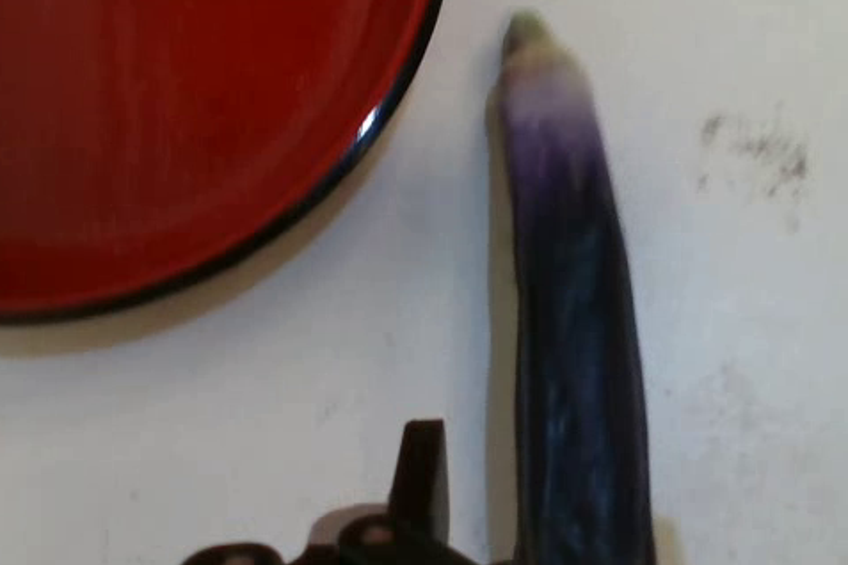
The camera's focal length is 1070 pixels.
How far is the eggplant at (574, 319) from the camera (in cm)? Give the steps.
True size ≈ 3.3 cm
Endpoints: (518, 322), (633, 316)
Size in pixels = √((633 - 518)² + (322 - 316)²) = 115 px
Depth = focal length × true size / size in pixels = 1070 × 3.3 / 115 = 30.7 cm
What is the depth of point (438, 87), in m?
0.349
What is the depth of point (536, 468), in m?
0.296
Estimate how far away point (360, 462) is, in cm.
32.6
